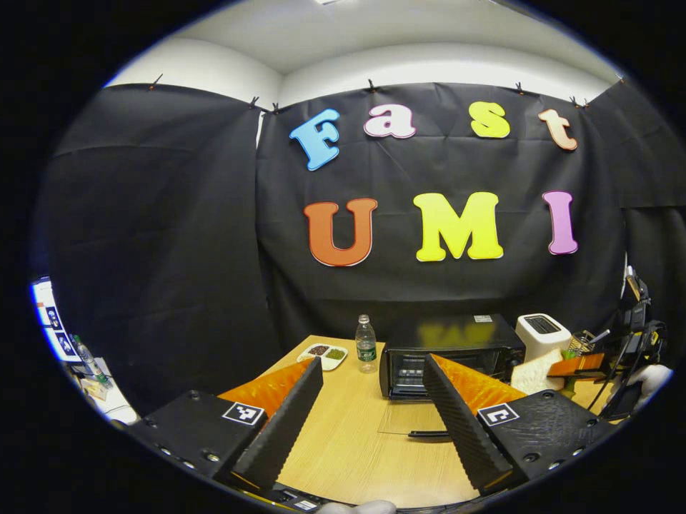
- If I'm looking through this camera, how far away is point (x=417, y=172) (cm)? Just the number.
= 79.7
- Does point (x=549, y=183) fall at a range of less than 110 cm from the camera? Answer yes or no.
= yes
- what depth is point (x=371, y=290) at
[cm] Just the number.
= 84.5
- From point (x=371, y=290), how far is point (x=428, y=137) (cm)? Just the number.
= 74.5
- Is point (x=398, y=375) located more distant from the camera compared to point (x=428, y=137)? Answer yes or no.
= no
- Quick one: depth of point (x=285, y=314) (cm)? Just the number.
= 99.7
- I want to know how far point (x=338, y=385) is from the camera. [cm] Just the number.
= 54.7
